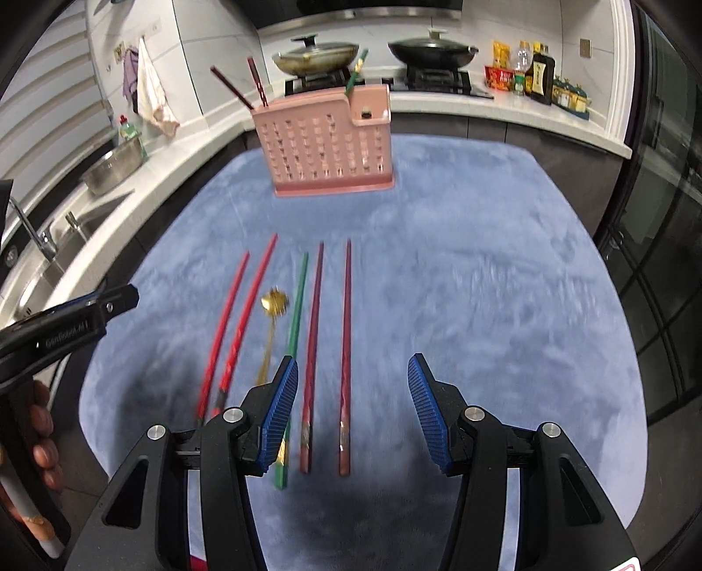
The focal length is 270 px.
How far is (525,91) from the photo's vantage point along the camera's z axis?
713mm

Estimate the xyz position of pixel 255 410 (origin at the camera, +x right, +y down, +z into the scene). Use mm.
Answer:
(-32, 38, 80)

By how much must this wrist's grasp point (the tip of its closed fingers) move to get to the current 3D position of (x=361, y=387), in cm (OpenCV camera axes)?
(0.6, 3.6, 7.8)

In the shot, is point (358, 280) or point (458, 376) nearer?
point (458, 376)

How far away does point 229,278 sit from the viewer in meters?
0.302

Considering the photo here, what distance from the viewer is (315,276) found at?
28.4 centimetres

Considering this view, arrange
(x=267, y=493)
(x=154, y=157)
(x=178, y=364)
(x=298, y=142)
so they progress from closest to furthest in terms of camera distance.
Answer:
(x=267, y=493)
(x=178, y=364)
(x=298, y=142)
(x=154, y=157)

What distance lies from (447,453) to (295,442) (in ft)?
0.506

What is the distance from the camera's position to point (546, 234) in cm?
28.4

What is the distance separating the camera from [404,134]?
0.676 meters

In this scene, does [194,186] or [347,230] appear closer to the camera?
[347,230]

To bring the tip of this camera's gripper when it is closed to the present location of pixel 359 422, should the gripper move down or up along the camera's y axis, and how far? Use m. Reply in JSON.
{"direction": "down", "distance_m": 0.059}

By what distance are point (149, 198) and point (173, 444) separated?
0.553 metres

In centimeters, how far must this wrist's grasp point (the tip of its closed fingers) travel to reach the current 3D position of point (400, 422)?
8.8

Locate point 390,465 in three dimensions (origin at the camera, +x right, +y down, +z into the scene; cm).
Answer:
(2.7, 12.1, 16.6)

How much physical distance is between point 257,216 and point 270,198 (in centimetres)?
5.0

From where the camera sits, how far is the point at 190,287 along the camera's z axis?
30.4 cm

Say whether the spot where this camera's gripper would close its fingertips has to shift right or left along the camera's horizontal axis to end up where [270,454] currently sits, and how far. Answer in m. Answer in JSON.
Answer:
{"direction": "left", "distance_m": 0.026}

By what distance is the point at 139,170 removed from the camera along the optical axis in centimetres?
59.3

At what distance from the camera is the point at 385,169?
0.355m

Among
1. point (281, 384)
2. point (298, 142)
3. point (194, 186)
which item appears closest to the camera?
point (281, 384)

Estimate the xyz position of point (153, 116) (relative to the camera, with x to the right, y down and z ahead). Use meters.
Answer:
(-0.651, -0.585, 0.558)

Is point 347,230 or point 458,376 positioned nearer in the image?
point 458,376

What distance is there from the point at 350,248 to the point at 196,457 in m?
0.266

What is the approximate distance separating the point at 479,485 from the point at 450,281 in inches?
8.98

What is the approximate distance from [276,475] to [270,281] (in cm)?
19.7

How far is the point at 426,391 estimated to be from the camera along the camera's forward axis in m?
0.091
